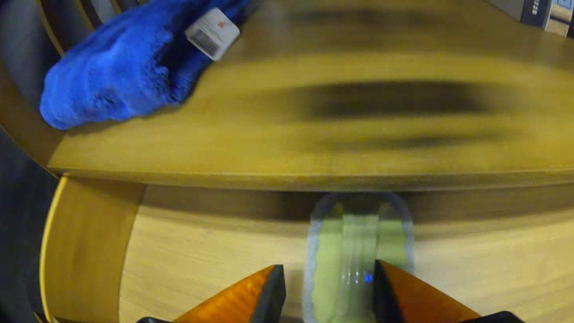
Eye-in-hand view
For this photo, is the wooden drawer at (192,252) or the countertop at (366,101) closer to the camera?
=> The countertop.
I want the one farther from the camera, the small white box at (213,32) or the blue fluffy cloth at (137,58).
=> The small white box.
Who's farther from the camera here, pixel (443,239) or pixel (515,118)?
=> Pixel (443,239).
